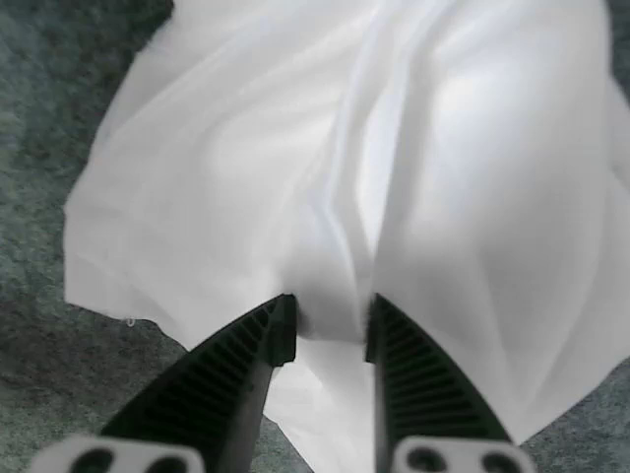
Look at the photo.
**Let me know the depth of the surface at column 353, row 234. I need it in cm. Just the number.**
13.0

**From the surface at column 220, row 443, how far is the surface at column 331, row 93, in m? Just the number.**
0.086

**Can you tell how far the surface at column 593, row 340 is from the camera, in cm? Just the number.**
14.5

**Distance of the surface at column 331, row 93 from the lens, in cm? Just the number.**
11.7

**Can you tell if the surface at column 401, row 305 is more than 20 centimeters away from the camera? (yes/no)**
no

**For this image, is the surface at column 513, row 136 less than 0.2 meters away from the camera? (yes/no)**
yes

